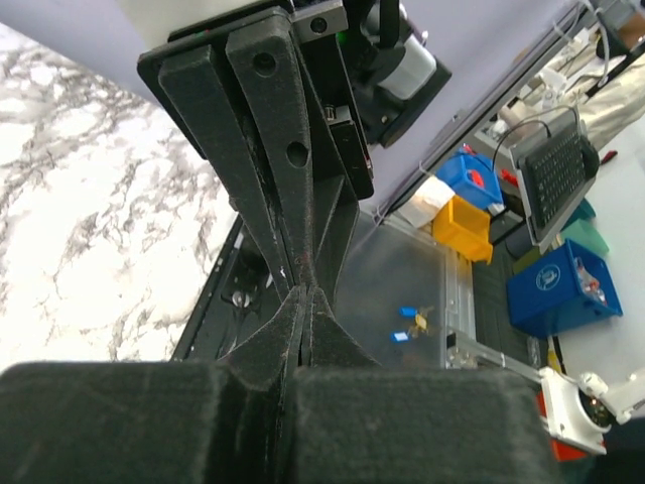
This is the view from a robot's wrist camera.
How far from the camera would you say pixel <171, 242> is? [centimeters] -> 68.5
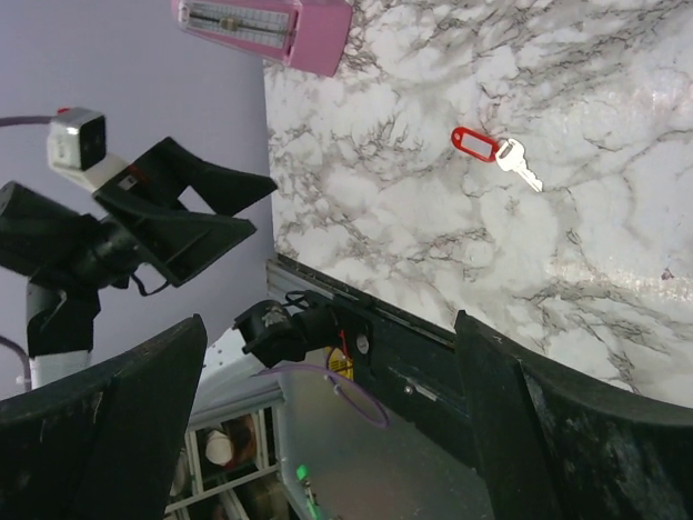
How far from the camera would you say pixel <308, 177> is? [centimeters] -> 71.0
